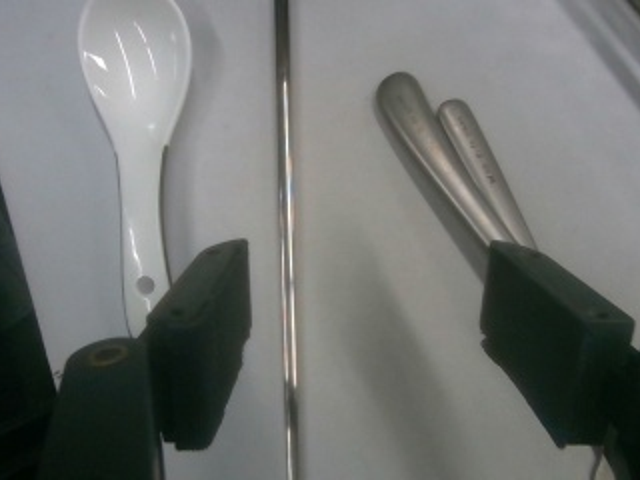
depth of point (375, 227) 15.8 centimetres
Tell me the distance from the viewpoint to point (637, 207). 15.7 centimetres
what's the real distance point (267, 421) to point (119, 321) 6.2 centimetres
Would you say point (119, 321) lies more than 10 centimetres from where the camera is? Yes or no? yes
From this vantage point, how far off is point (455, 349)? 14.6 centimetres
